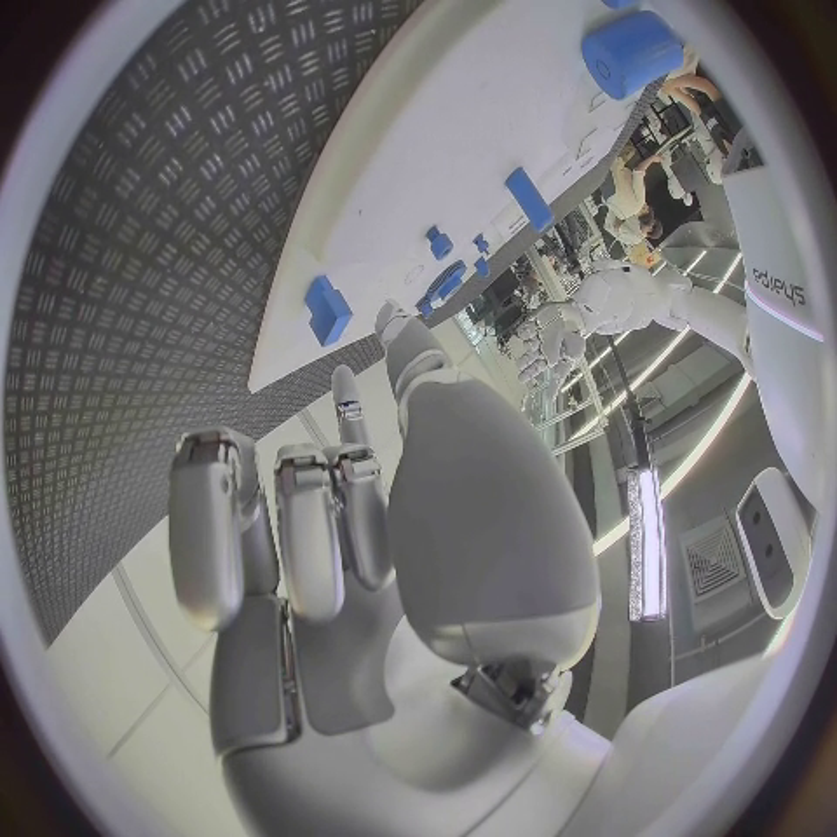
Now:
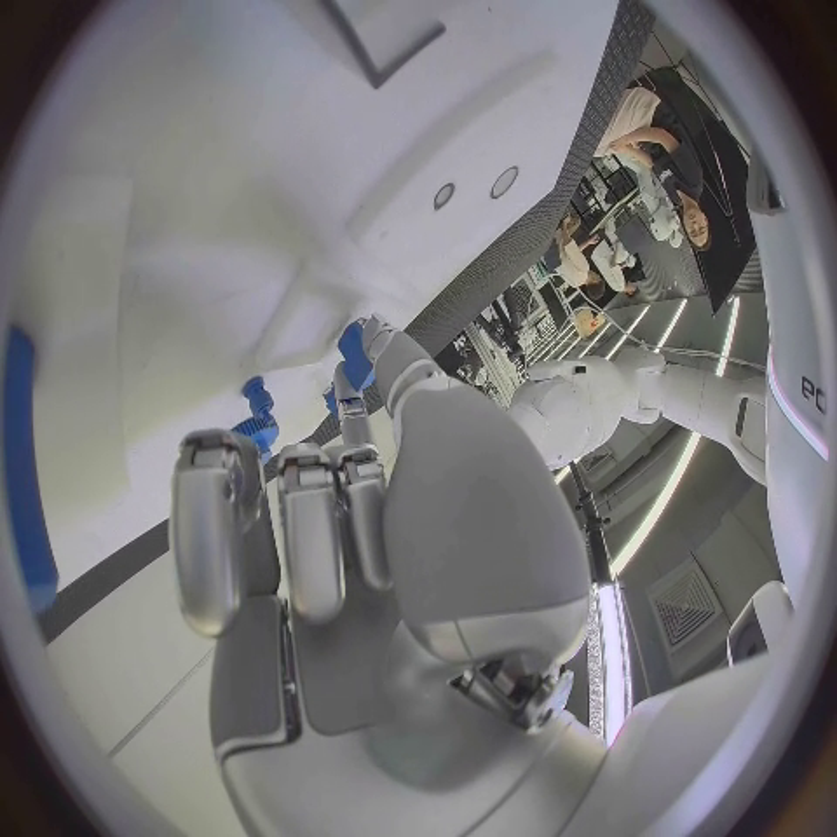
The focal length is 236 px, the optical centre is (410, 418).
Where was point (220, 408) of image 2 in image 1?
[465, 244]
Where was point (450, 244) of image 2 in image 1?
[559, 187]
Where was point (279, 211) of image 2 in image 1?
[533, 172]
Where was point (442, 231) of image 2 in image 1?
[559, 181]
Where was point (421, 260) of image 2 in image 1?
[547, 193]
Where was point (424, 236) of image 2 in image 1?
[554, 183]
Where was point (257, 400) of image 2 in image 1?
[483, 243]
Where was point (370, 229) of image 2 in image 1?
[546, 181]
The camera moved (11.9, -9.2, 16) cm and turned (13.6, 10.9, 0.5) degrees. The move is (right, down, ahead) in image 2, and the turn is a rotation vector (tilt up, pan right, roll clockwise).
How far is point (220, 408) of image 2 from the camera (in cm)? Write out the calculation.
In image 1: (465, 244)
Lens distortion: too large to triangulate
Estimated depth ≈ 10.8 cm
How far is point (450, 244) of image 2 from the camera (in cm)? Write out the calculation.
In image 1: (559, 187)
Lens distortion: too large to triangulate
Estimated depth ≈ 14.5 cm
